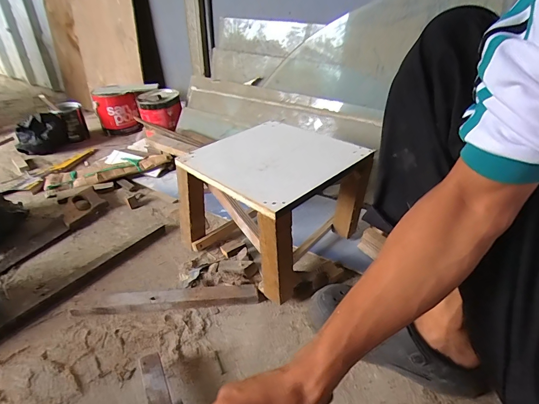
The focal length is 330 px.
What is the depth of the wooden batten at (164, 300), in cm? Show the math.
Opposite edges: (71, 309), (259, 296)
Real span ~ 35.9 cm
Span in pixels = sqrt((259 - 71)**2 + (309 - 296)**2) = 188 px
Depth = focal length * real span / span in pixels = 330 * 35.9 / 188 = 63.0 cm
